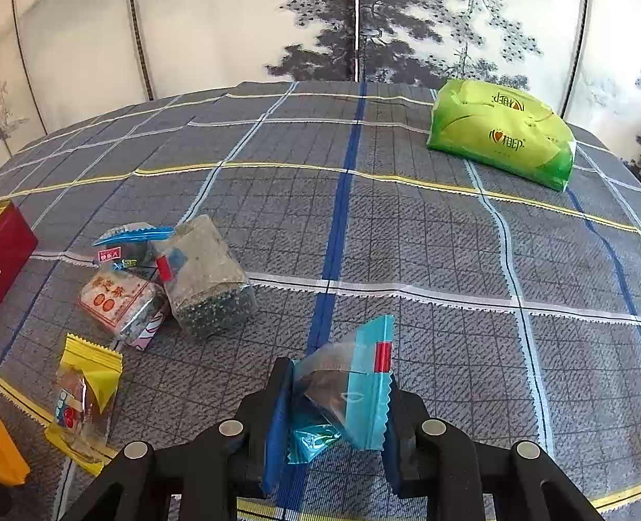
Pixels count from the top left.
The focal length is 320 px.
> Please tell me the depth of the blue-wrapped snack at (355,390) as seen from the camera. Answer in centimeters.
8.6
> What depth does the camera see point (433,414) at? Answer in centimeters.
11.0
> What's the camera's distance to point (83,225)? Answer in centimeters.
21.4
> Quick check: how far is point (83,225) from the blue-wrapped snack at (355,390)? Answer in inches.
10.1
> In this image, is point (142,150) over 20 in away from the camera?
no
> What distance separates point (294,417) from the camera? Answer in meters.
0.097
